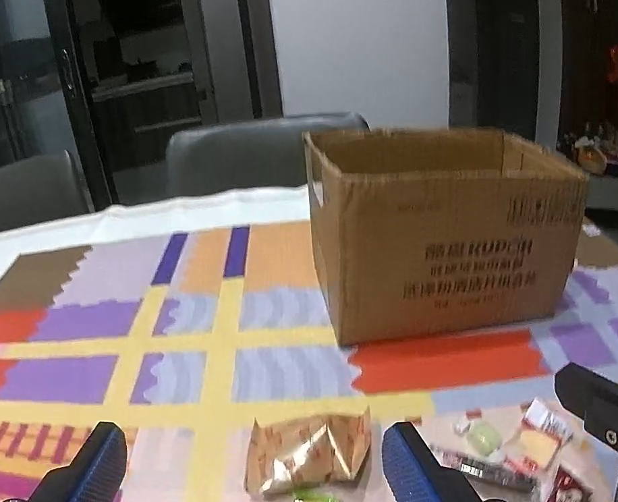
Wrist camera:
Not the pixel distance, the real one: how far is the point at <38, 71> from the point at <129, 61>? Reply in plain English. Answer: Going straight from the point at <38, 71> to the point at <129, 61> covers 2.2m.
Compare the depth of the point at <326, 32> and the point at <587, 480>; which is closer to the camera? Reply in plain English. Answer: When the point at <326, 32> and the point at <587, 480> are compared by distance to the camera, the closer is the point at <587, 480>.
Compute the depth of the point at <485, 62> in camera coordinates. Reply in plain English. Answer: The estimated depth of the point at <485, 62> from the camera is 3.1m.
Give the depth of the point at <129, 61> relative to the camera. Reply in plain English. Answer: Measured from the camera, the point at <129, 61> is 3.2m away.
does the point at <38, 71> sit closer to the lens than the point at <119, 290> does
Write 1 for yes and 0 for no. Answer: 0
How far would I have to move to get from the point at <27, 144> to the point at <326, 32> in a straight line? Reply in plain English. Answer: The vector from the point at <27, 144> to the point at <326, 32> has a length of 1.3m.
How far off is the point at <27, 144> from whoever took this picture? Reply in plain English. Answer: The z-distance from the camera to the point at <27, 144> is 1.4m.
